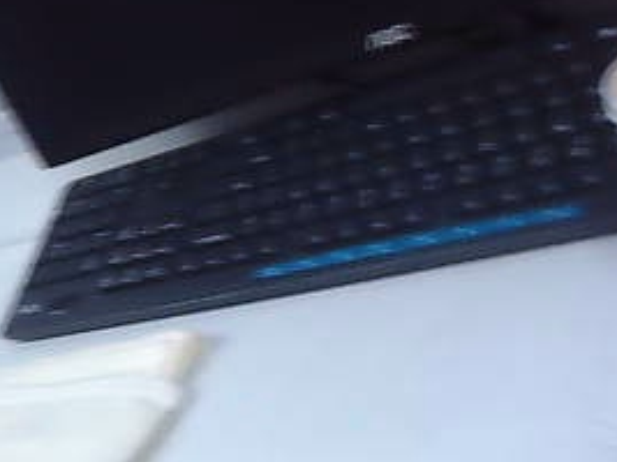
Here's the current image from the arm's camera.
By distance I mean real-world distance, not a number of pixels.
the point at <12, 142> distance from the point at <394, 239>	0.40 m.
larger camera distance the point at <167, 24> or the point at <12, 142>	The point at <12, 142>.
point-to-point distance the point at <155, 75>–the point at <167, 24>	0.04 m.
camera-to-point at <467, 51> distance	0.60 m.
